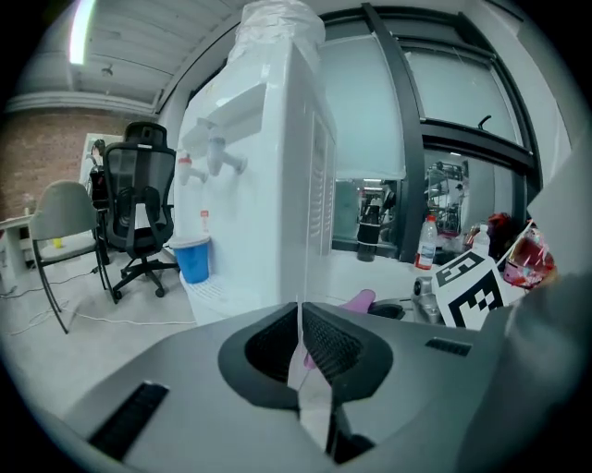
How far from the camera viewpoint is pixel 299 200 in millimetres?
174

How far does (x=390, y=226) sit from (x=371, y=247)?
0.273 m

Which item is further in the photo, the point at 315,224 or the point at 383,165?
the point at 383,165

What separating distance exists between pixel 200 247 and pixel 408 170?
0.799 metres

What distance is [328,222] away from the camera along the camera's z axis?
32.3 cm

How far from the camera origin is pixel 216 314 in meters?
0.175

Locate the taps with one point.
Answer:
(211, 158)

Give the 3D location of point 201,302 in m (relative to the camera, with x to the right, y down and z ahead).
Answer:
(-0.152, 0.105, 0.182)

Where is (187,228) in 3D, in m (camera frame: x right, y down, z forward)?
(-0.259, -0.018, 0.279)

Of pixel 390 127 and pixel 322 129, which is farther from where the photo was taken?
pixel 390 127

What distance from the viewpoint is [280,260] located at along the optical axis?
5.80 inches

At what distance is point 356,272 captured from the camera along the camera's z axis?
49.8cm

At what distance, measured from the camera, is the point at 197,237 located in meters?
0.216

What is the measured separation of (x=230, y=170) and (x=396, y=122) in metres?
0.873

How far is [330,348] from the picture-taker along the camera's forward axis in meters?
0.072

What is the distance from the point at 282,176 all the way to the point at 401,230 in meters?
0.685

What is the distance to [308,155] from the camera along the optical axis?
0.183 metres
